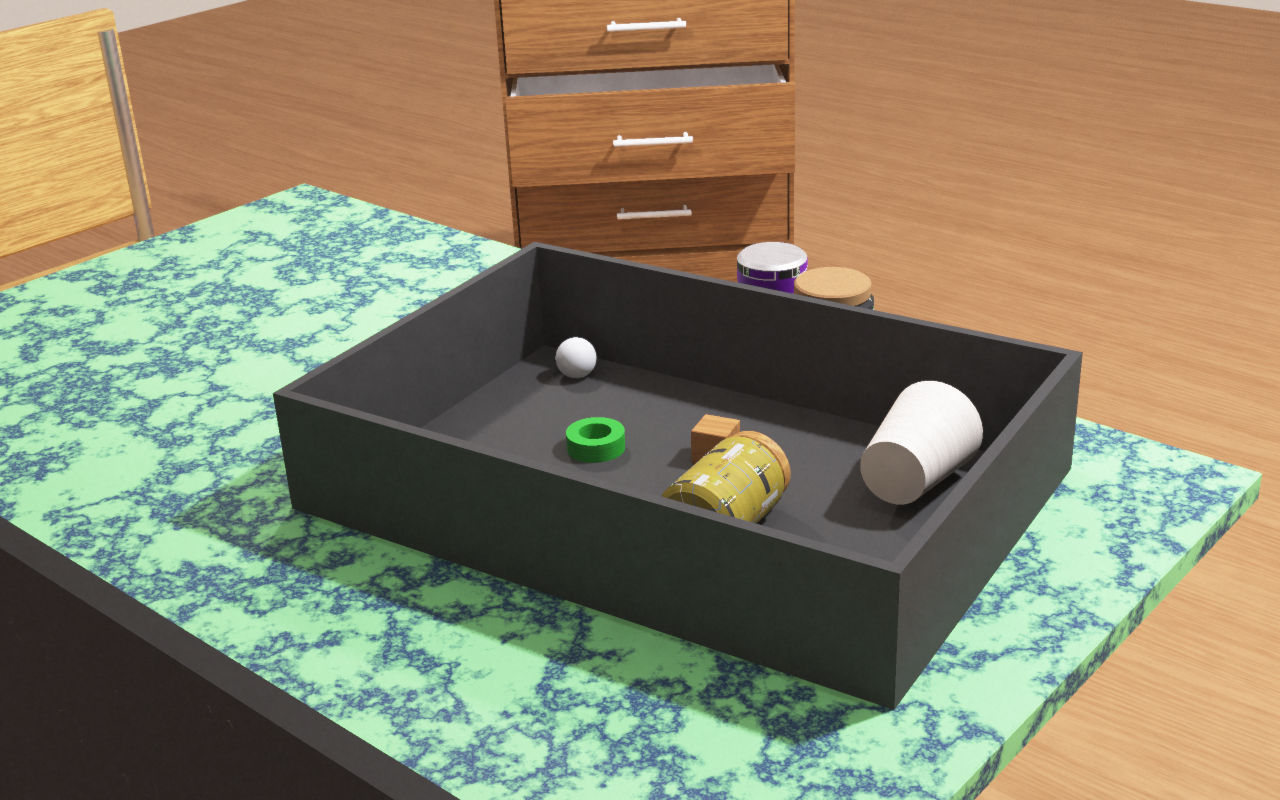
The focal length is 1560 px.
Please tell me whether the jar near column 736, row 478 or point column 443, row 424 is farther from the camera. Point column 443, row 424
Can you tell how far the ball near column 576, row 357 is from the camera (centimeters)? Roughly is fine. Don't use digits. One hundred sixty-two centimetres
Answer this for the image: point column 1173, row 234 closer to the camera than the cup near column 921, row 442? No
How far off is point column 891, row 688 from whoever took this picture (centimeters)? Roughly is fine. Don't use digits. One hundred fourteen centimetres
